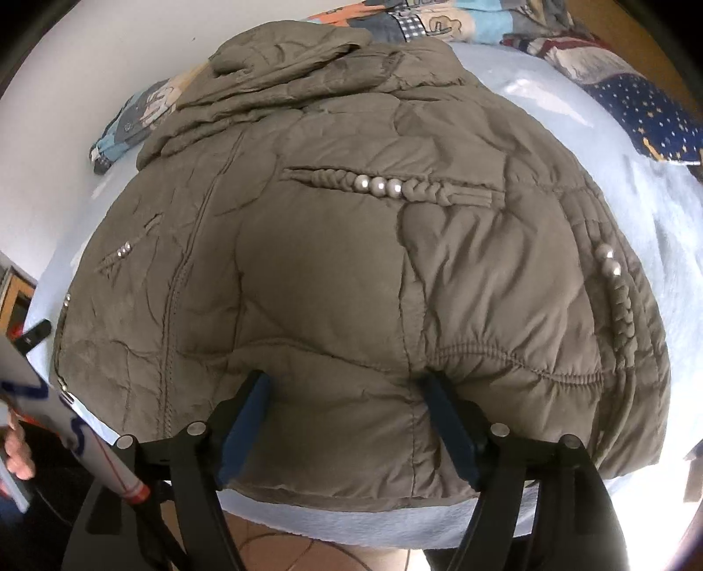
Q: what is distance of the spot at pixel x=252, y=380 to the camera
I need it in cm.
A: The depth is 9.9cm.
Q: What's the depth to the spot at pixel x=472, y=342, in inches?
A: About 3.9in.
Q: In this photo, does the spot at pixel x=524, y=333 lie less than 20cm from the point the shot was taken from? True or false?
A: true
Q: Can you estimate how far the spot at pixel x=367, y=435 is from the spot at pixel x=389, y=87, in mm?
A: It comes to 292mm.
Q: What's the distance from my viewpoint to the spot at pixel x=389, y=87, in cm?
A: It's roughly 20.5cm from the lens.
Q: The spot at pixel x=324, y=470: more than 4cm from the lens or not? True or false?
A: true
